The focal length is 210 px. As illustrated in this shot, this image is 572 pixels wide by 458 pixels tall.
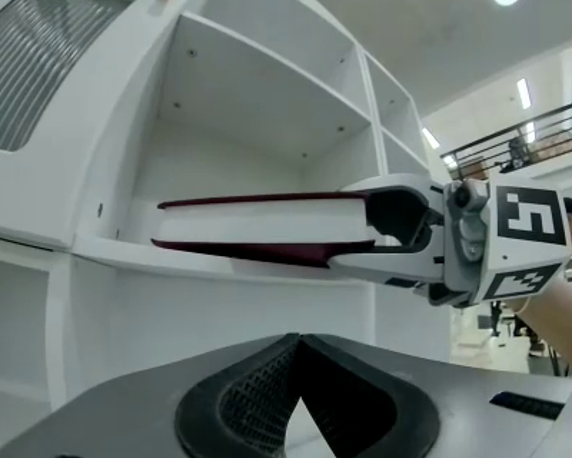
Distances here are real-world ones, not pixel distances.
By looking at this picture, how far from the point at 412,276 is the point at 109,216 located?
1.049ft

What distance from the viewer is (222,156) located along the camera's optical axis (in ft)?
1.528

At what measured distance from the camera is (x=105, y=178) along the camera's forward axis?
176 mm

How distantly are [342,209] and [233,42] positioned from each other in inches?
11.66

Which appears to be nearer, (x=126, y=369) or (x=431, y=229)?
(x=431, y=229)

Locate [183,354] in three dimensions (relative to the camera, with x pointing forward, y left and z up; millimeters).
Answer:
(347, 190, -231)

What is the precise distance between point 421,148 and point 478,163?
3893mm

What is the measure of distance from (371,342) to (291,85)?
0.715 meters

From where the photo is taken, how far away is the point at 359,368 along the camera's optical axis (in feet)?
0.229

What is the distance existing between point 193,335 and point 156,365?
87mm

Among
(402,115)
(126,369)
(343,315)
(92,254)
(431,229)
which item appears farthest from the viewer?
(402,115)

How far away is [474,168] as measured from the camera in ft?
9.849

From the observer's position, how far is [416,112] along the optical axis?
2.043ft

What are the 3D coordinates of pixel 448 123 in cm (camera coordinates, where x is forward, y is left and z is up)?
(374.1, -350.9, 230.7)

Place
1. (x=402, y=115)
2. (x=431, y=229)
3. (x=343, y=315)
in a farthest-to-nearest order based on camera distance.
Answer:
1. (x=402, y=115)
2. (x=343, y=315)
3. (x=431, y=229)

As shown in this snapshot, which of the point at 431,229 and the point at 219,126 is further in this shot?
the point at 219,126

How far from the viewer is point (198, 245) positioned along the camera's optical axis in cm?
19.7

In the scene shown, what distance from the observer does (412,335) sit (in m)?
0.521

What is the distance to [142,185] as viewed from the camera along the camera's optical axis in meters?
0.364

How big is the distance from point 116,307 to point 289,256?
12.83 inches

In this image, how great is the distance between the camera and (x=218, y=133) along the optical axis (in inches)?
18.11

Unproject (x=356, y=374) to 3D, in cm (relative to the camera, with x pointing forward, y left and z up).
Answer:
(6.6, -2.5, -5.1)
